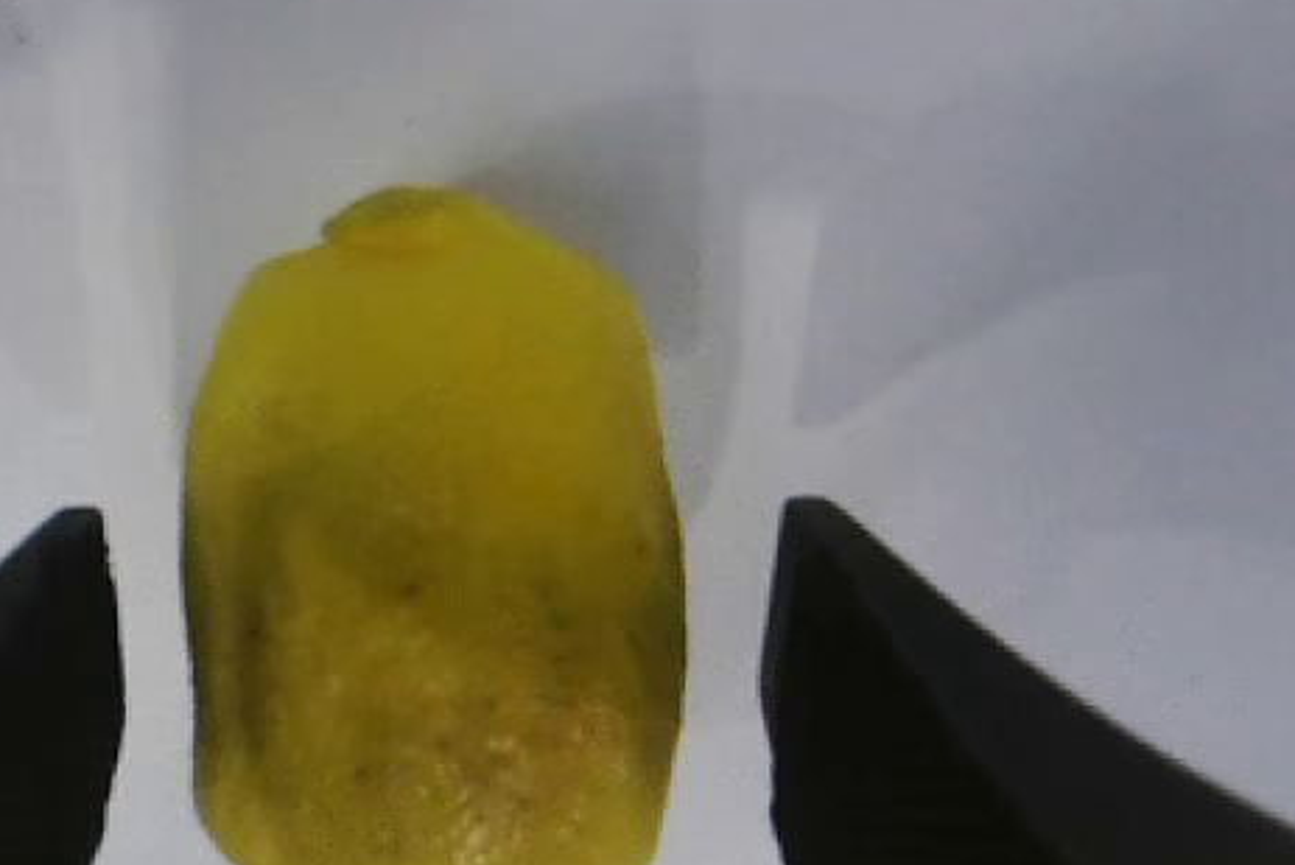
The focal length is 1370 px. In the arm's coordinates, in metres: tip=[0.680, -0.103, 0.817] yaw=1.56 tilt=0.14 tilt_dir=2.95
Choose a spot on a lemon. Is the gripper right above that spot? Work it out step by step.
Lemon: at (432, 653)
Where the gripper would land: (437, 598)
Offset right in the picture ≈ -0.001 m
Offset up in the picture ≈ 0.008 m (measured in the arm's xy plane; from this camera angle, the point appears below the landing spot)
Picture right, in the arm's axes = (cos(yaw), sin(yaw)) = (cos(1.56), sin(1.56)) = (0.011, 1.000)
Picture up, in the arm's axes = (-sin(yaw), cos(yaw)) = (-1.000, 0.011)
Move = offset right × picture right + offset up × picture up = -0.001 × (0.011, 1.000) + 0.008 × (-1.000, 0.011) = (-0.008, -0.001) m
Goal = tip + move = (0.680, -0.103) + (-0.008, -0.001) = (0.672, -0.104) m
Length of the move = √((-0.008)² + (-0.001)²) = 0.008 m
Lined up (within 0.02 m)? 0.008 < 0.02, so yes
